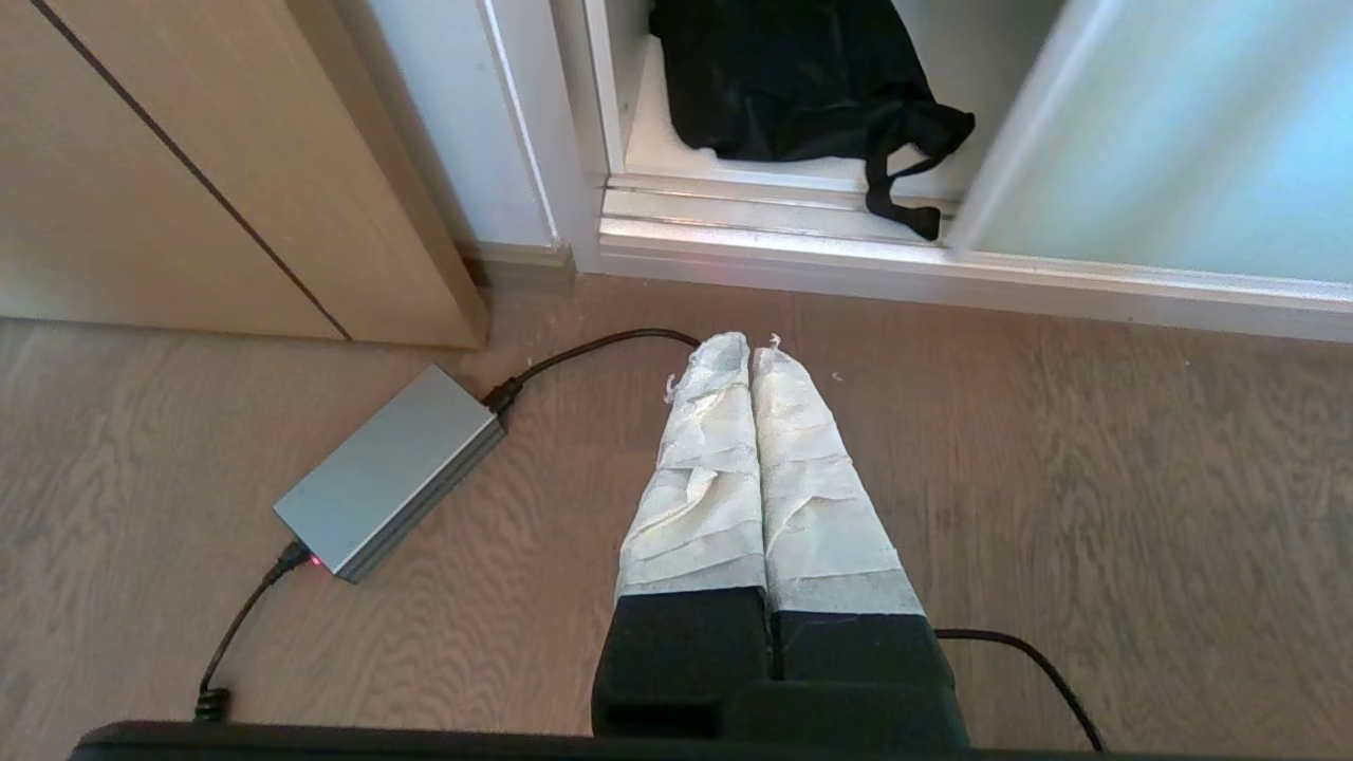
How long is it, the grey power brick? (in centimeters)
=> 21.9 centimetres
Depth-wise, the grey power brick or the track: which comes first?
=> the grey power brick
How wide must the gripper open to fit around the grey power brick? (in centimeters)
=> 11.3 centimetres
